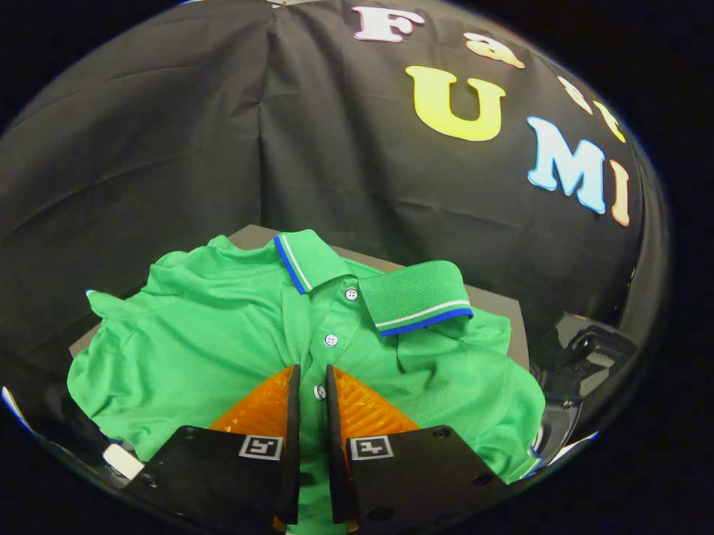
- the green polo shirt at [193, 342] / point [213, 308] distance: 3.9 cm
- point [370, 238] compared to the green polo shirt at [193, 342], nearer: the green polo shirt at [193, 342]
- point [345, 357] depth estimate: 15.5 cm
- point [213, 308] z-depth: 17.2 cm
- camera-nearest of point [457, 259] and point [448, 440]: point [448, 440]
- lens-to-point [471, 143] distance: 58.0 cm
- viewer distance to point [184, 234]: 55.9 cm
